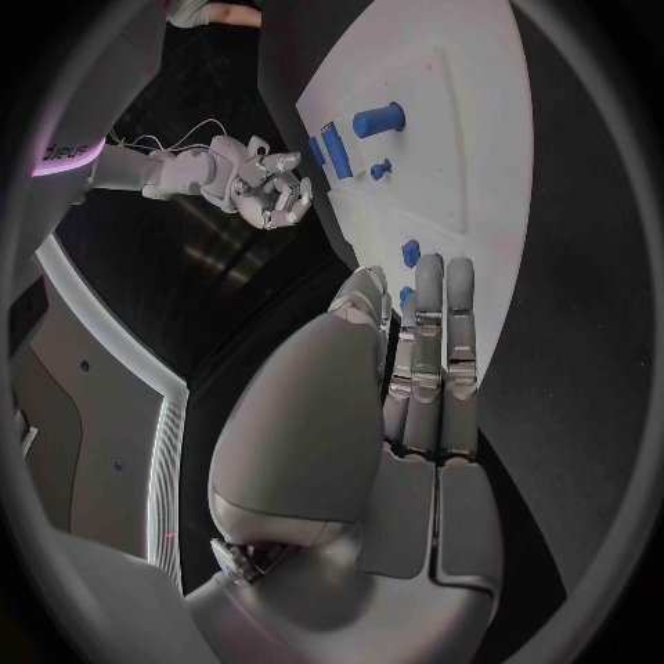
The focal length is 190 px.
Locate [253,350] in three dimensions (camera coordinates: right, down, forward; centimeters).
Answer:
(-67.2, 11.0, 149.5)

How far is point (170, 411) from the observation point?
1.356 metres

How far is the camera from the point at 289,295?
62.40 inches

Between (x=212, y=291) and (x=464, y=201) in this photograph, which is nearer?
(x=464, y=201)

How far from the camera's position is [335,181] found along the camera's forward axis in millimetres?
313

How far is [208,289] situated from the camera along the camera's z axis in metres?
1.243

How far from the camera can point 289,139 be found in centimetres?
42.5

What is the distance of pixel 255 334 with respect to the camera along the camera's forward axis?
5.098 ft

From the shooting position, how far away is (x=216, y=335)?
5.111 ft

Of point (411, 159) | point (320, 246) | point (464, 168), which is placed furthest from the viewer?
point (320, 246)

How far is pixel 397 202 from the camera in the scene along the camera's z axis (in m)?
0.186

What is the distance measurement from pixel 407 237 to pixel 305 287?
1.416 m

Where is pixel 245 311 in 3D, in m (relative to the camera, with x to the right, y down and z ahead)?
(-0.791, -0.157, 1.576)

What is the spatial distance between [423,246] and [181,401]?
217.0cm

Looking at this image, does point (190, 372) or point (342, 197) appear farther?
point (190, 372)

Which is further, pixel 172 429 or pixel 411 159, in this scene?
pixel 172 429

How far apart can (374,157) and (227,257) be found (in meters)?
1.312

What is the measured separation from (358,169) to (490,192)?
165 millimetres

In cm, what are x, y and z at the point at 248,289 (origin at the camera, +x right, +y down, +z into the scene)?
(-70.5, -28.9, 144.3)

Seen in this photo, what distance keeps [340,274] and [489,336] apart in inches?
54.02

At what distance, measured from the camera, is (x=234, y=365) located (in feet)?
4.949

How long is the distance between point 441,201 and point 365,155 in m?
0.111

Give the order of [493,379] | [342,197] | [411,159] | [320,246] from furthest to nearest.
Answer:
1. [320,246]
2. [342,197]
3. [493,379]
4. [411,159]
